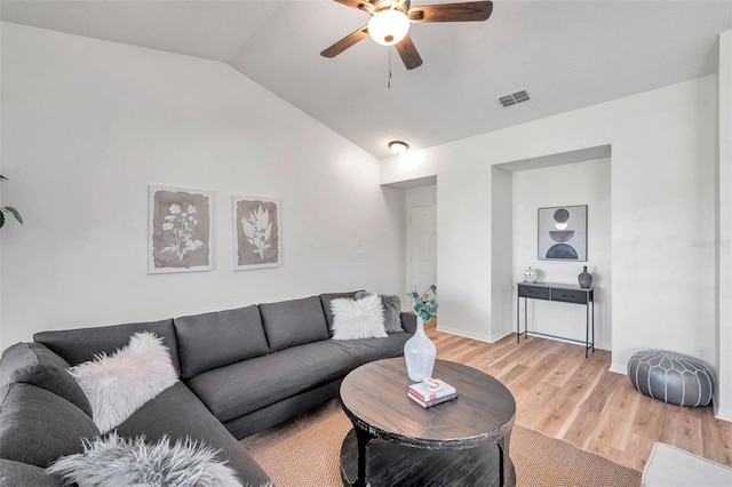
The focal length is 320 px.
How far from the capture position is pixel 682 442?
213cm

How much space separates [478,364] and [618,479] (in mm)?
1671

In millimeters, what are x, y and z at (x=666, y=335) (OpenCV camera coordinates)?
(2766, 848, 2932)

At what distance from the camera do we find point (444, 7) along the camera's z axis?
181 centimetres

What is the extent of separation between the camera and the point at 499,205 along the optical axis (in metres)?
4.24

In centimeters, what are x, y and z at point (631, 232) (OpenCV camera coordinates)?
(259, -11, 310)

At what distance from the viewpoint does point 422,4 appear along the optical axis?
2.46 m

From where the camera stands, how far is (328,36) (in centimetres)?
279

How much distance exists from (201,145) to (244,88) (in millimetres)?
838

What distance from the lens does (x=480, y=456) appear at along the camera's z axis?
172 cm

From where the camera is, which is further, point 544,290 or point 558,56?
point 544,290

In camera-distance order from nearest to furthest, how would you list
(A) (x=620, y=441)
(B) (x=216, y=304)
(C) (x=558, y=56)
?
(A) (x=620, y=441), (C) (x=558, y=56), (B) (x=216, y=304)

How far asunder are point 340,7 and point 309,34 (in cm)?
44

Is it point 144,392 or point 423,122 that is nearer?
point 144,392

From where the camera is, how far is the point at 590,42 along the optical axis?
8.30 feet

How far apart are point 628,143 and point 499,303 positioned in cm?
226

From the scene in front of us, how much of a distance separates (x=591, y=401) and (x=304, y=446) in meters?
2.37

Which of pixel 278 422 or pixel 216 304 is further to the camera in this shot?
pixel 216 304

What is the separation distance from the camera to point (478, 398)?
1.74m

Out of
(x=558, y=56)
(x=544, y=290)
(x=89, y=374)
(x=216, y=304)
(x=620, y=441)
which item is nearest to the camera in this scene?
(x=89, y=374)

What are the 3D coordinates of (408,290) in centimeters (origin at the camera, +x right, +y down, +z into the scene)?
(76, 84, 561)

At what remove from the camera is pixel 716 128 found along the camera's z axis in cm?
260

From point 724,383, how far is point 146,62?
541 cm
